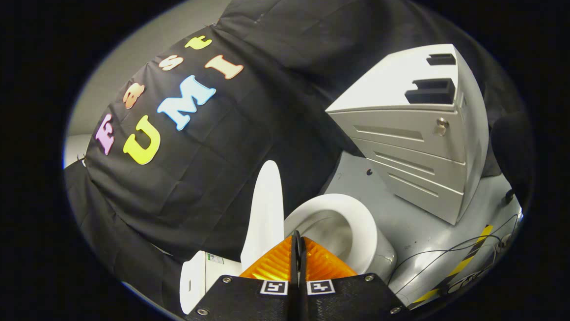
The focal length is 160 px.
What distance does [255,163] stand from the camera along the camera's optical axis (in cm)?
106.6

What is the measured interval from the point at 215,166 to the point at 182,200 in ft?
1.204

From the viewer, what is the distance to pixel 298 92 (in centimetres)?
109.4

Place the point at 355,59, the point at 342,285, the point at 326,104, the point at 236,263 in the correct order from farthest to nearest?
the point at 326,104
the point at 355,59
the point at 236,263
the point at 342,285

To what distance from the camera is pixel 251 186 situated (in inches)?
41.69

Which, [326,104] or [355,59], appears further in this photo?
[326,104]

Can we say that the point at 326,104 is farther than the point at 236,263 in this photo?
Yes

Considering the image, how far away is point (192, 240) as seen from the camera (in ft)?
2.899

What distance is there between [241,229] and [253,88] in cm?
116.7

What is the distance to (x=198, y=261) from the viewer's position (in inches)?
14.75

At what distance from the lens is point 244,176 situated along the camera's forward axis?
104.4cm

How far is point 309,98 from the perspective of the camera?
1.105m

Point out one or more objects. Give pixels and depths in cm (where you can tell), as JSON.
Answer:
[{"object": "seat ring", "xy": [360, 218]}, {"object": "tank", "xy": [203, 279]}, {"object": "grey drawer cabinet", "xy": [419, 139]}, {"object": "grey floor", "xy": [415, 228], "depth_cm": 40.8}, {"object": "yellow-black striped tape", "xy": [466, 262]}, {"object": "white toilet", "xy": [375, 243]}]

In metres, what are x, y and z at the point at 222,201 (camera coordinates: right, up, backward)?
(-0.424, -0.304, -0.992)

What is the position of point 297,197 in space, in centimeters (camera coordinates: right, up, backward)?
(9.4, -32.0, -118.9)

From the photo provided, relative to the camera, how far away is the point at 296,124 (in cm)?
118.0

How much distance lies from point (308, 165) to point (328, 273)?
115.8cm

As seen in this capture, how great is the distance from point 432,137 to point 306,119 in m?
1.086
